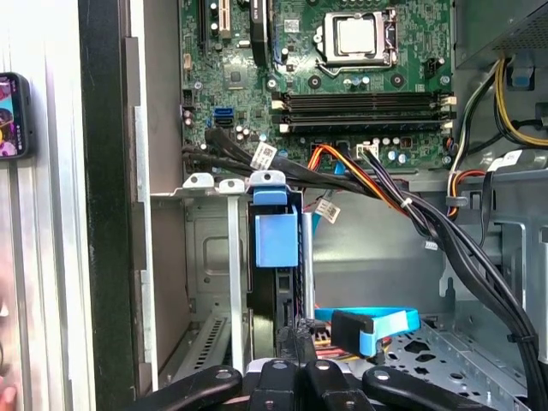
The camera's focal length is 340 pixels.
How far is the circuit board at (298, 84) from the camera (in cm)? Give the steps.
Real size: about 24.4 cm
Edges: (182, 84), (450, 84)
Size in the image = 450 - 182 = 268 px
Distance from the camera = focal length * real size / size in the image = 340 * 24.4 / 268 = 31.0 cm
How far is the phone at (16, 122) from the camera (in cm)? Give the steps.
Real size: about 7.7 cm
Edges: (16, 74), (16, 157)
Size in the image = 157 - 74 = 83 px
Distance from the camera = focal length * real size / size in the image = 340 * 7.7 / 83 = 31.5 cm
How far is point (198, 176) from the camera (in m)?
0.166
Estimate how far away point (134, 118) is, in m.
0.156
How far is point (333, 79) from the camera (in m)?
0.305
